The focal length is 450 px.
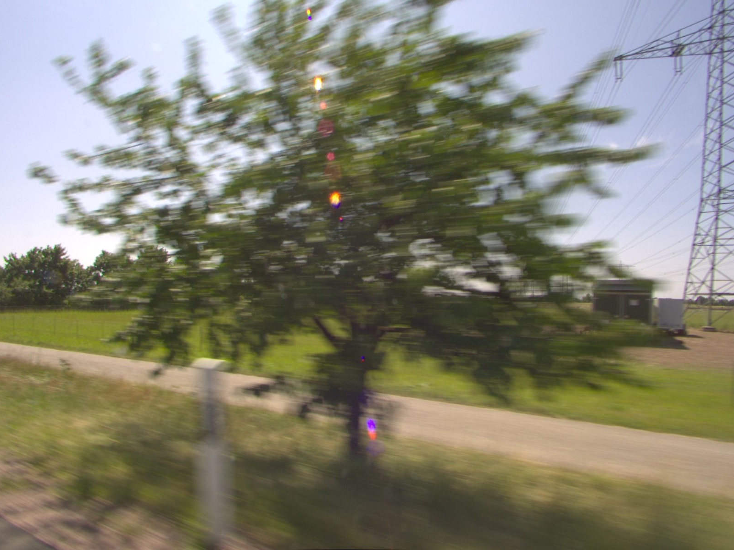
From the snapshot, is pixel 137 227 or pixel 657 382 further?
pixel 657 382

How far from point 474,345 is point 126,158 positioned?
12.9 ft

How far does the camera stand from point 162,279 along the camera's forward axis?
5534 millimetres

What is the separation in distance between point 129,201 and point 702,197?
4832 centimetres

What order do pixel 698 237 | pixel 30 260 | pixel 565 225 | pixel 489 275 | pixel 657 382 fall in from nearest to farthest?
pixel 565 225 → pixel 489 275 → pixel 657 382 → pixel 698 237 → pixel 30 260

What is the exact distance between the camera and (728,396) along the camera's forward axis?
463 inches

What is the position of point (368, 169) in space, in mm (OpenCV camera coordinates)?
(10, -886, 3952)

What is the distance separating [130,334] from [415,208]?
12.1 ft

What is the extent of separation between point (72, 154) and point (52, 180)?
0.47 m

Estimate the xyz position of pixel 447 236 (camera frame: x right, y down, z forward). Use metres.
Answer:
(0.56, -0.26, 3.19)

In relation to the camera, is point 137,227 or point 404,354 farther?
point 137,227

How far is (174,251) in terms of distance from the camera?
5.35 m

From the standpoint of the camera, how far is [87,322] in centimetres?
3499

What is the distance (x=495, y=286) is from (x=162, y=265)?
14.0ft

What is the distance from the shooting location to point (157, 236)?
5.19 m

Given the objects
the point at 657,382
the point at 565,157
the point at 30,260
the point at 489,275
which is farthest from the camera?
the point at 30,260

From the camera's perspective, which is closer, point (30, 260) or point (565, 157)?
point (565, 157)

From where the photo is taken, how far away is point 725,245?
1594 inches

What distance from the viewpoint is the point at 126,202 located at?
15.1ft

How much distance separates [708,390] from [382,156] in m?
13.6

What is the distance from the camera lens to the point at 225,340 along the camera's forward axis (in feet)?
21.8

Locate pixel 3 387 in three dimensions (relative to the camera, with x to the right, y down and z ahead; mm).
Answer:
(-6246, 1863, 7446)

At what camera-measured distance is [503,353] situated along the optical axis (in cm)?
405
